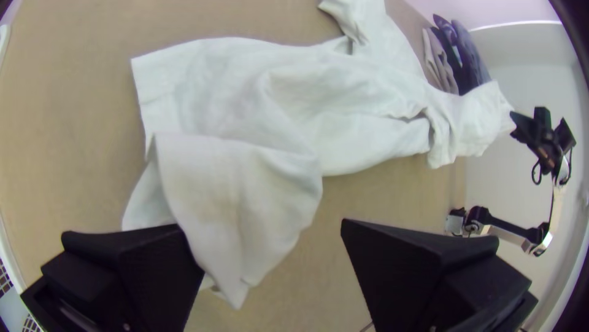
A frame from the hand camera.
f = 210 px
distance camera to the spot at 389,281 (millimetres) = 62
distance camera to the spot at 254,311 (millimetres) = 206
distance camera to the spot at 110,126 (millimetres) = 136
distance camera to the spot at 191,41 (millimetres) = 160
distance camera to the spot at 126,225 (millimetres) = 137
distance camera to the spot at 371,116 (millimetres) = 210
